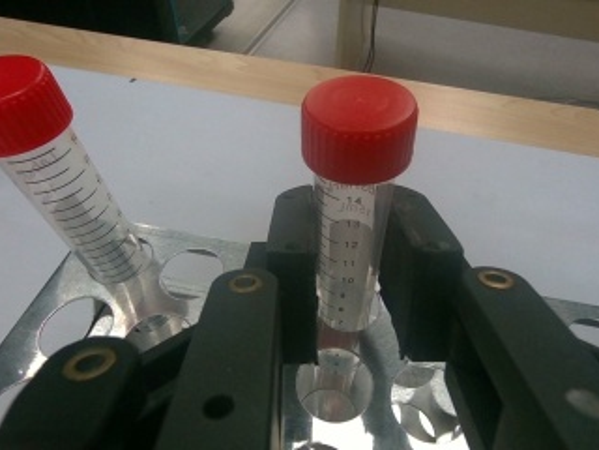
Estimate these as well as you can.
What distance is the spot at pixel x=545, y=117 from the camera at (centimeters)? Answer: 33.7
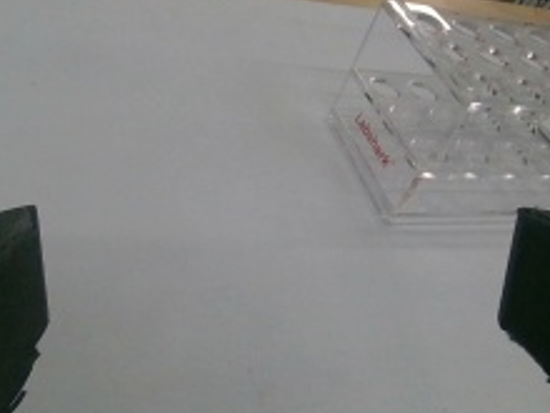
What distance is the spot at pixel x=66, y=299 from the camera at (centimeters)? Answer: 18.4
